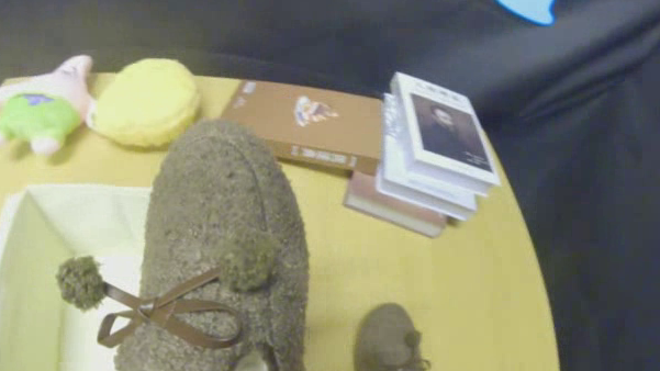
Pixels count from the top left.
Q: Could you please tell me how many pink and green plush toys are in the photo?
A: There is one pink and green plush toy.
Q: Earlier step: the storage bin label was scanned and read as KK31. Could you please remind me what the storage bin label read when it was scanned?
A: It read KK31.
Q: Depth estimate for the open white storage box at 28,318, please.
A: 9.4 inches
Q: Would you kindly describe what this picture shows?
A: A yellow table holds fuzzy brownish-grey shoes, soft toys, a pale open box and several books, with dark fabric behind it.
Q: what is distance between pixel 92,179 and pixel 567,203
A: 48.4 inches
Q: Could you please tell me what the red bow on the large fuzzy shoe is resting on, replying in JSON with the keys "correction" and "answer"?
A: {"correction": "The bow is brown, not red.", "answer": "It rests on the top of the fuzzy shoe."}
